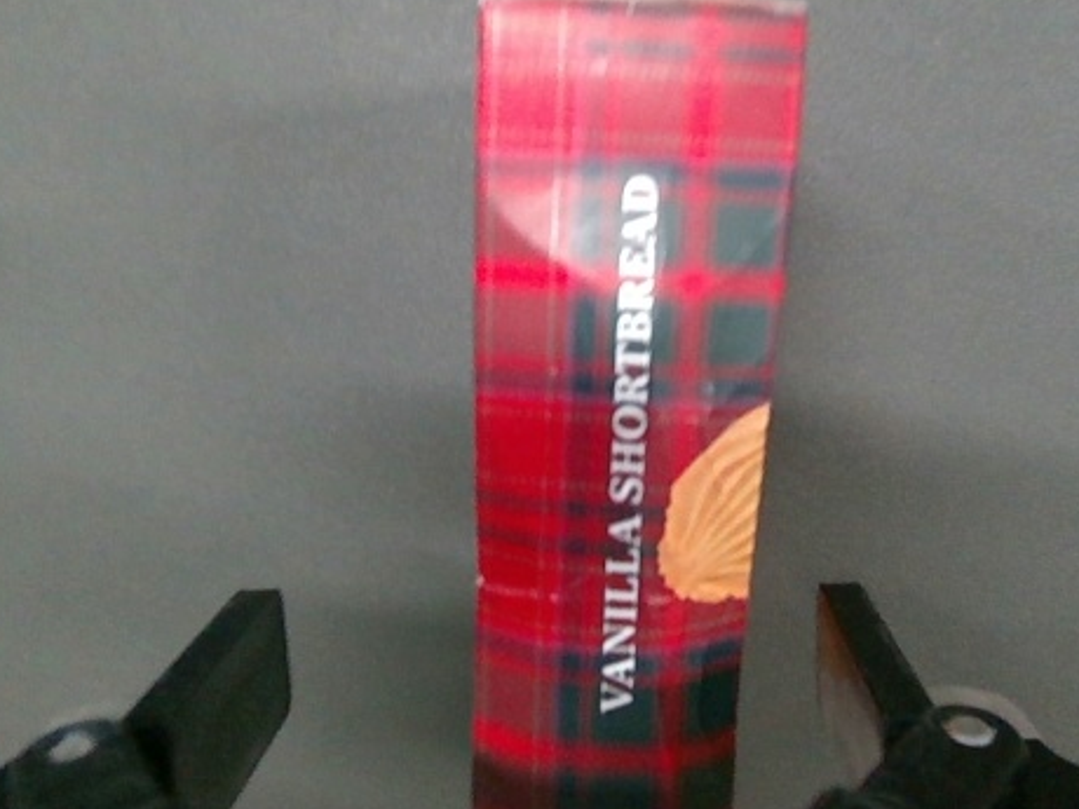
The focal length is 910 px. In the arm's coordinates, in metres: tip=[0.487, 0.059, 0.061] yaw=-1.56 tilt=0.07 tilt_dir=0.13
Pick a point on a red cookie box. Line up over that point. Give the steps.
Red cookie box: at (629, 477)
Spot straight below the gripper: (544, 591)
Offset right in the picture: about 0.015 m
Offset up in the picture: about 0.032 m
Picture right, in the arm's axes = (cos(yaw), sin(yaw)) = (cos(-1.56), sin(-1.56)) = (0.011, -1.000)
Picture up, in the arm's axes = (-sin(yaw), cos(yaw)) = (1.000, 0.011)
Move = offset right * picture right + offset up * picture up = 0.015 * (0.011, -1.000) + 0.032 * (1.000, 0.011) = (0.032, -0.015) m
New position = tip + move = (0.487, 0.059) + (0.032, -0.015) = (0.519, 0.044) m
Distance to move = sqrt(0.032^2 + (-0.015)^2) = 0.035 m
Lined up before moving (within 0.02 m)? 0.035 >= 0.02, so no
